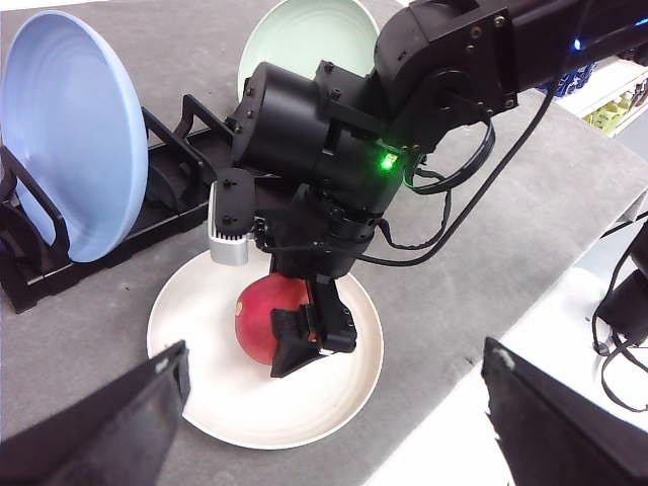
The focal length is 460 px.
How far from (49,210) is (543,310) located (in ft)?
1.653

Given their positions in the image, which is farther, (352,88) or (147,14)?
(147,14)

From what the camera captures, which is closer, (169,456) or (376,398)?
(169,456)

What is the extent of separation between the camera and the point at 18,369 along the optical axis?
0.358 meters

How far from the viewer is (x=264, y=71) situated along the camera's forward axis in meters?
0.248

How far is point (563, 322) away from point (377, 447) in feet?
0.902

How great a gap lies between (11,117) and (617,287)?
0.657m

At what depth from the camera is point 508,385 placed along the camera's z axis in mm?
105

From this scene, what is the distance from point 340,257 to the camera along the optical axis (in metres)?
0.316

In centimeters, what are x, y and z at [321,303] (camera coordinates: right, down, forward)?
(-1.1, 4.2, 31.7)

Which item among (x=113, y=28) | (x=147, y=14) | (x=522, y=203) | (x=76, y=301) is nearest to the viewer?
(x=76, y=301)

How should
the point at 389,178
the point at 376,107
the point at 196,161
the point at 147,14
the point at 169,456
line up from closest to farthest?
the point at 376,107, the point at 389,178, the point at 169,456, the point at 196,161, the point at 147,14

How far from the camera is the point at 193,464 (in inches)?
13.53

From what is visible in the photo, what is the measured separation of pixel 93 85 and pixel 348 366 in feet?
1.053

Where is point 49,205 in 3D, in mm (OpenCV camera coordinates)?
(-229, -30, 369)

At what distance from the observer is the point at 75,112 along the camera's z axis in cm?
40.7

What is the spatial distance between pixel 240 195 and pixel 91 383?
20.8 cm

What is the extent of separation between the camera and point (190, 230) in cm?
48.6

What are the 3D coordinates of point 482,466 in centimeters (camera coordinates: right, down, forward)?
(12.4, 19.1, 39.3)

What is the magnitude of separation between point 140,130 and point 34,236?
16.0cm

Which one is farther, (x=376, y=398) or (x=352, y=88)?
(x=376, y=398)

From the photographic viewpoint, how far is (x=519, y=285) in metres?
0.548

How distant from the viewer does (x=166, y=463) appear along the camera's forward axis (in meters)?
0.339
